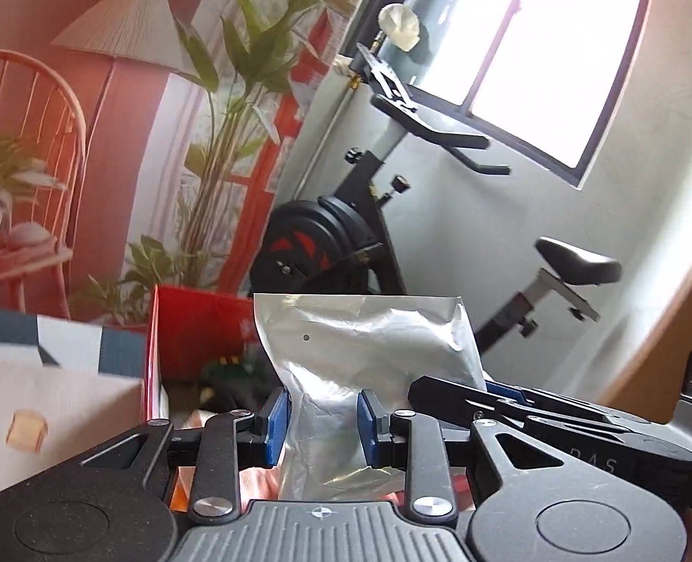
Q1. When you look at this picture and think about how far things are from the camera, which would you say is nearer, the spot at pixel (172, 269) or the open red cardboard box at pixel (200, 336)?
A1. The open red cardboard box at pixel (200, 336), it seems.

Q2. From where this photo was taken, how far away is the spot at pixel (585, 437)?
A2. Maybe 4.3 inches.

Q3. How much farther from the camera is the spot at pixel (166, 364) than the spot at pixel (391, 321)?
A3. By about 6.6 inches.

Q4. Where along the depth axis is the spot at pixel (514, 116), counting from the camera?
A4. Close to 48.9 inches.

Q5. Need depth of the spot at pixel (512, 139) from the camera.
A5. 48.0 inches or so.

Q6. What's the distance to the spot at pixel (499, 275) from the camera position?
A6. It's 46.1 inches away.

